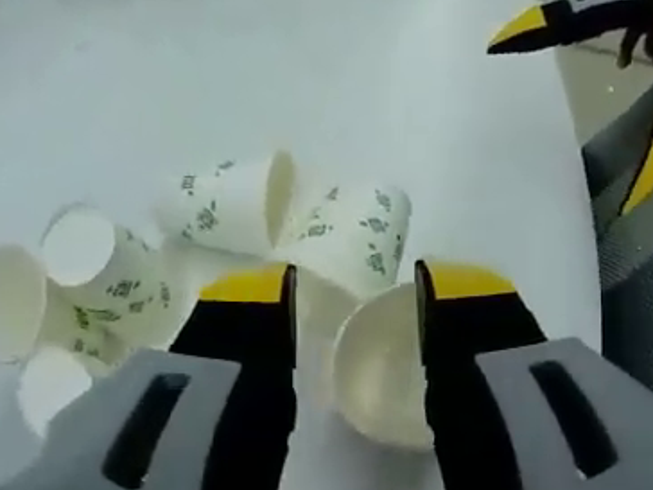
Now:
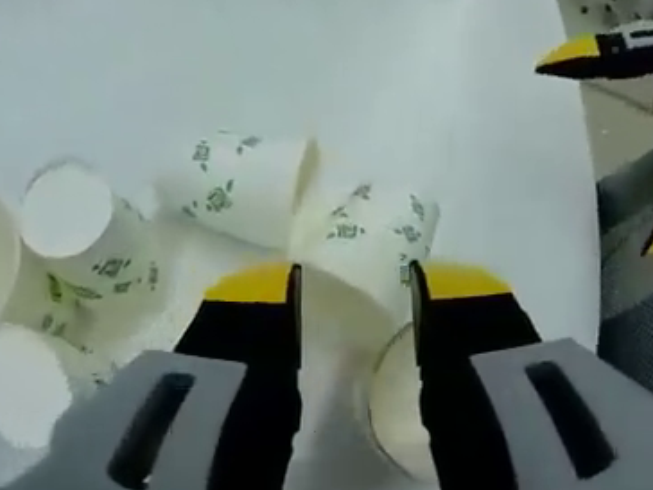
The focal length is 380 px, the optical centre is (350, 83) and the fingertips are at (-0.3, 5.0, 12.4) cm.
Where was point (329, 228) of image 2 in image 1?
[301, 230]
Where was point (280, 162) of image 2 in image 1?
[252, 178]
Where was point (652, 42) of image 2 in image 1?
[598, 0]
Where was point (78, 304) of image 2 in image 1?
[104, 328]
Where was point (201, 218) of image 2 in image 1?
[196, 238]
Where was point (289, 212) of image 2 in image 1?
[265, 221]
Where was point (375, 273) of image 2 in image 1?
[345, 264]
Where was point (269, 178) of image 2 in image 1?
[245, 194]
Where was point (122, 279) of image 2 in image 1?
[135, 298]
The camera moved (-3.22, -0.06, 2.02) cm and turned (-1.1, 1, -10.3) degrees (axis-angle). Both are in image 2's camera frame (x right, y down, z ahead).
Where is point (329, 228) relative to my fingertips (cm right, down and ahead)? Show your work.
Same point in image 1: (301, 230)
Lens distortion: small
Without the rotation = (301, 230) rotated by (1.1, -1, 10.3) degrees = (270, 210)
Shift in x = 270 − 329 = -59 px
Pixels from centre = 270 − 350 = -80 px
Depth = (focal length × move right − pixels from centre × move ahead) / shift = (380 × (-3.22) − (-80) × 2.02) / (-59) = (-1223.6 − (-161.6)) / (-59) = -1062 / (-59) = 18.0 cm
Right of the camera ≈ -1.1 cm
Down from the camera ≈ 7.2 cm
From the fingertips = (right, down, depth) − fingertips = (-1.1, 7.2, 18.0) − (-0.3, 5.0, 12.4) = (-0.8, 2.2, 5.6) cm
Between the fingers? no
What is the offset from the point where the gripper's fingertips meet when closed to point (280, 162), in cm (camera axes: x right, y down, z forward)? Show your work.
Same point in image 1: (252, 178)
Lens distortion: too large to triangulate
Depth ≈ 18.3 cm
Right of the camera ≈ -3.5 cm
Down from the camera ≈ 3.9 cm
From the fingertips = (right, down, depth) − fingertips = (-3.5, 3.9, 18.3) − (-0.3, 5.0, 12.4) = (-3.2, -1.1, 5.9) cm
Between the fingers? no
